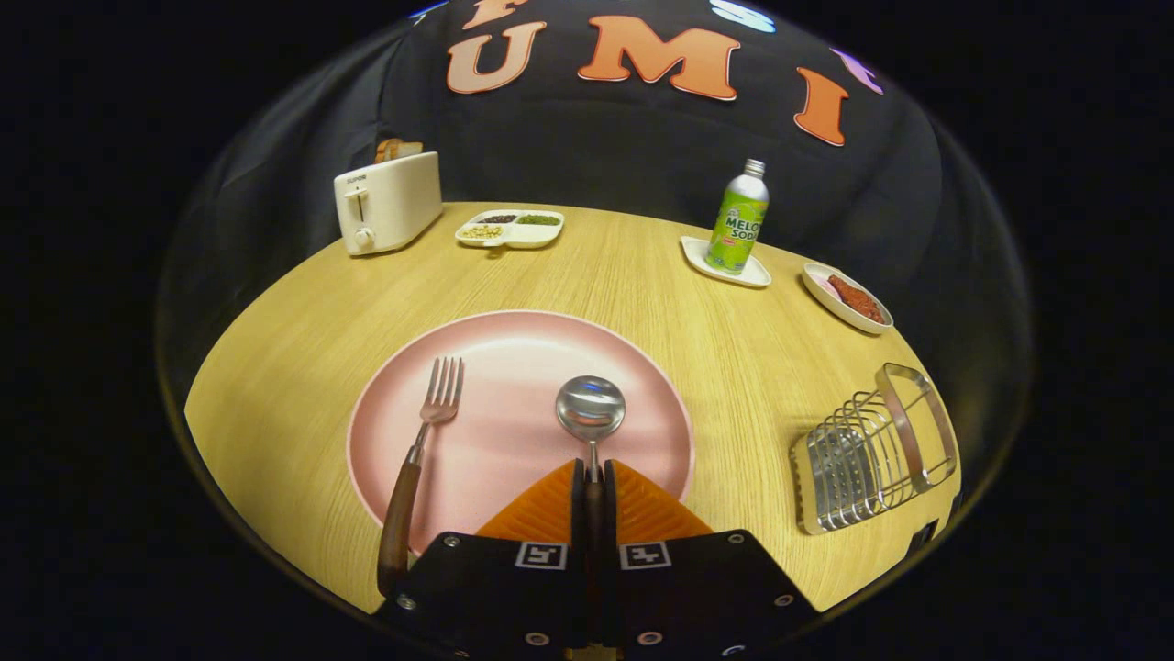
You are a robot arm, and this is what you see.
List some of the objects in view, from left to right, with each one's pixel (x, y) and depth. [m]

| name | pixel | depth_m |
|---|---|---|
| white toaster | [383, 207] | 0.291 |
| fork with brown handle | [442, 398] | 0.176 |
| pink plate | [505, 434] | 0.168 |
| white divided food tray | [514, 235] | 0.381 |
| green soda bottle | [745, 202] | 0.309 |
| white square plate | [754, 274] | 0.398 |

